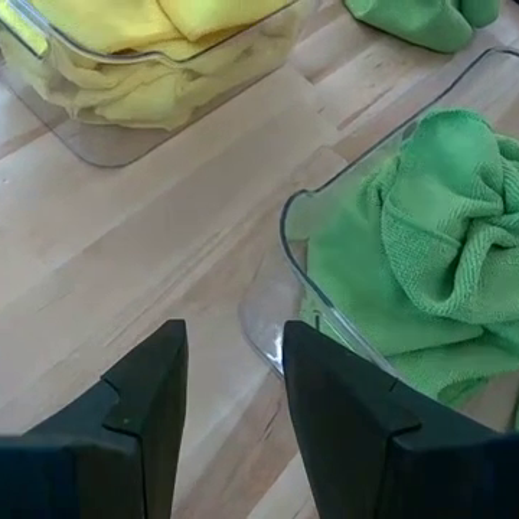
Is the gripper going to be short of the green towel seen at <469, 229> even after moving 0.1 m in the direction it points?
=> Yes
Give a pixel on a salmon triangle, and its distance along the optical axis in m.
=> Not in frame
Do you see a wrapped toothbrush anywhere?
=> No
